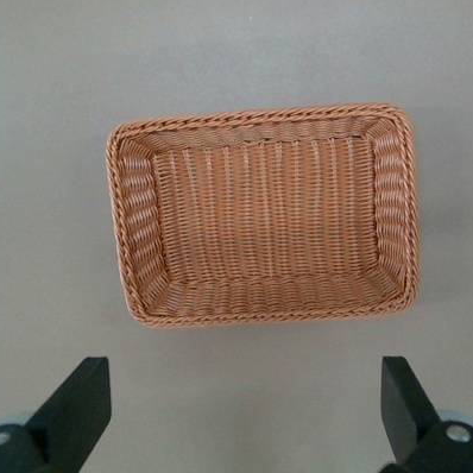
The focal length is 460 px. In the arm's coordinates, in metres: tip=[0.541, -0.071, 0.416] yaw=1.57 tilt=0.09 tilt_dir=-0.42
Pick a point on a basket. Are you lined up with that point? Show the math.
Basket: pixel (254, 216)
Spot straight below the gripper: (279, 186)
Error right in the picture ~ -0.032 m
Error up in the picture ~ -0.038 m
Picture right, in the arm's axes = (cos(yaw), sin(yaw)) = (cos(1.57), sin(1.57)) = (0.001, 1.000)
Picture up, in the arm's axes = (-sin(yaw), cos(yaw)) = (-1.000, 0.001)
Move = error right * picture right + error up * picture up = -0.032 * (0.001, 1.000) + (-0.038) * (-1.000, 0.001) = (0.038, -0.032) m
Target = tip + move = (0.541, -0.071) + (0.038, -0.032) = (0.579, -0.103) m
Distance to move = sqrt(0.038**2 + (-0.032)**2) = 0.050 m
Lined up (within 0.02 m)? 0.050 >= 0.02, so no
